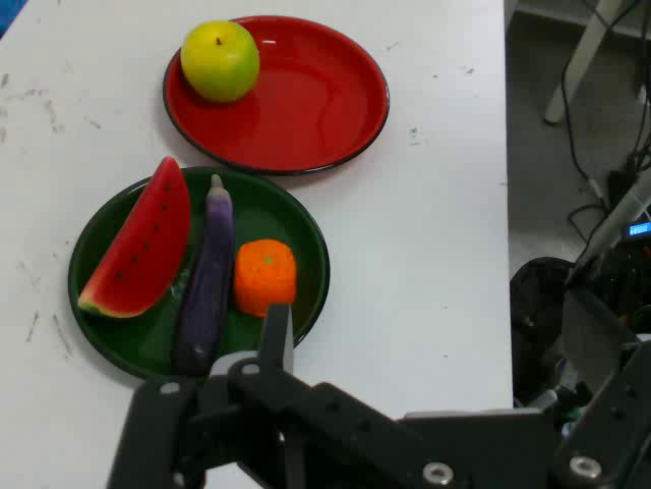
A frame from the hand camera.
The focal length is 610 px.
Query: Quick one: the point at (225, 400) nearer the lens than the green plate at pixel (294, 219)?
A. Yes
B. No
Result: A. Yes
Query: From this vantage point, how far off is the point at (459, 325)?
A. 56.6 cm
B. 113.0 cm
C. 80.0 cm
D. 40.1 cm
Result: A. 56.6 cm
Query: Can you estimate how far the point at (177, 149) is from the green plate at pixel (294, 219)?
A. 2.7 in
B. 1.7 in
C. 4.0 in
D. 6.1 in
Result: D. 6.1 in
